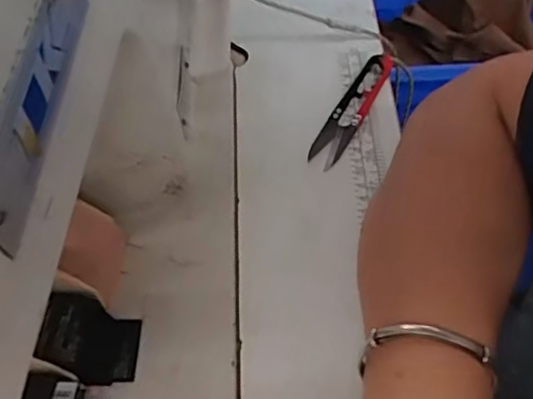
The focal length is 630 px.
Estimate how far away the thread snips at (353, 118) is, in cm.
44.1
